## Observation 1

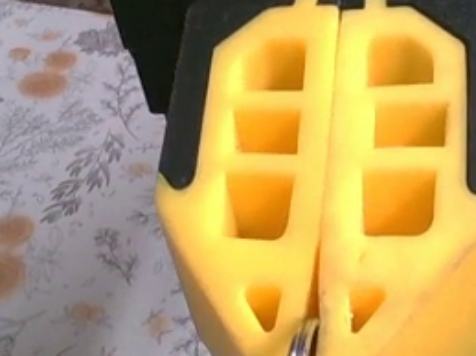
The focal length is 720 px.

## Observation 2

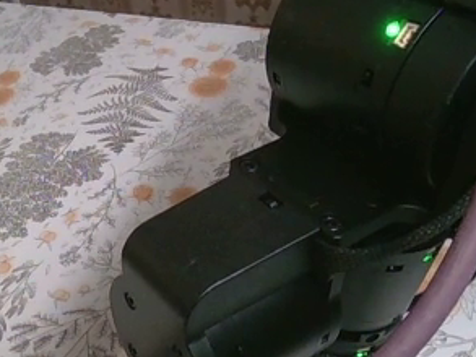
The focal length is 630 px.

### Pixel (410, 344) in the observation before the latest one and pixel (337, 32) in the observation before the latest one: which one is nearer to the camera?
pixel (410, 344) in the observation before the latest one

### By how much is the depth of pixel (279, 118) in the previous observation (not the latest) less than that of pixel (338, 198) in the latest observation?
10 centimeters

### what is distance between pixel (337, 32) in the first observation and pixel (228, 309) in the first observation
approx. 5 centimeters

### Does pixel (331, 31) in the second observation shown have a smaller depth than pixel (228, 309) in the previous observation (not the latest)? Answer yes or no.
no

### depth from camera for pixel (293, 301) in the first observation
approx. 9 centimeters

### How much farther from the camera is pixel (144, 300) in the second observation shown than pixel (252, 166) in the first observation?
9 centimeters

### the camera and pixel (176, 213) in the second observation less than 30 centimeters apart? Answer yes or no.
yes

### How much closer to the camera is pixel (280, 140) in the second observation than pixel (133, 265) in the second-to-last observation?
25 centimeters

